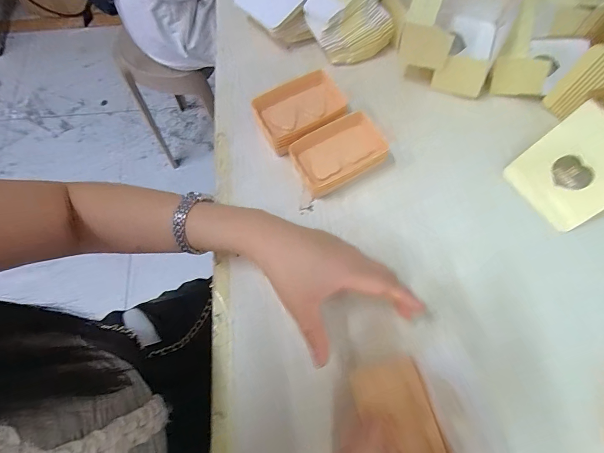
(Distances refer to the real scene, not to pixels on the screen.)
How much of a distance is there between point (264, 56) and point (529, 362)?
0.479 metres

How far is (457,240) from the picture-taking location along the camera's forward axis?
0.385 meters

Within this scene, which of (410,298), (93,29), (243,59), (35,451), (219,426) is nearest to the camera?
(35,451)

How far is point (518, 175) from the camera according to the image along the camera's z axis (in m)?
0.397

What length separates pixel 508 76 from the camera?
41.9cm

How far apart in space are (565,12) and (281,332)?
0.508 m

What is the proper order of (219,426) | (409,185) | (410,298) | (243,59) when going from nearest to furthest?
(410,298) < (219,426) < (409,185) < (243,59)

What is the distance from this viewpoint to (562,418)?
12.79 inches

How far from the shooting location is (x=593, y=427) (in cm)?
32.2

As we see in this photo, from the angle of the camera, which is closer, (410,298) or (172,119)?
(410,298)

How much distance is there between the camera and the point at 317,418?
0.320 m

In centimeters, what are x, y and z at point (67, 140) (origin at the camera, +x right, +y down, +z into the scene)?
(-89.5, -32.8, 132.6)

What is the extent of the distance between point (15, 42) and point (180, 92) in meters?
1.139

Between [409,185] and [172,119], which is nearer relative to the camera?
[409,185]

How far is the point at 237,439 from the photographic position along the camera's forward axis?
32.2 centimetres

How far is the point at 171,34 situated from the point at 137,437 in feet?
2.416

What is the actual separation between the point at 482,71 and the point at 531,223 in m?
0.186

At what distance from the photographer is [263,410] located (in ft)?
1.086

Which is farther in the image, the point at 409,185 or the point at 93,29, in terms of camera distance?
the point at 93,29

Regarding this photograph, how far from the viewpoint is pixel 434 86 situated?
44.6 cm

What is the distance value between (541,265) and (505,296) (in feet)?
0.179

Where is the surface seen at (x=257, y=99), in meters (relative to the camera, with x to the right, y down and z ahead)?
(-0.053, -0.152, 0.417)

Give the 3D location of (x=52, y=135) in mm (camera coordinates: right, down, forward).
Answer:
(-952, -347, 1324)
